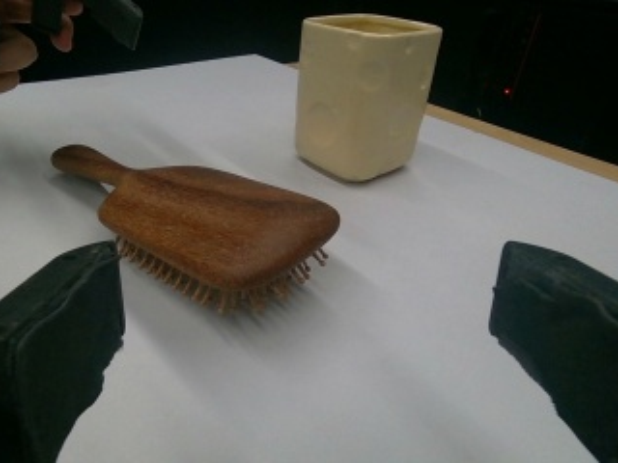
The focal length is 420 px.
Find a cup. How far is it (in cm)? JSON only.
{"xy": [367, 60], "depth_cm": 27.4}
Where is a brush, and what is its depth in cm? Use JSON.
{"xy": [219, 232], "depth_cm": 18.7}
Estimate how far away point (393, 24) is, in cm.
32.8
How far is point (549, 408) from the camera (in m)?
0.175
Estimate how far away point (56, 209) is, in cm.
28.7
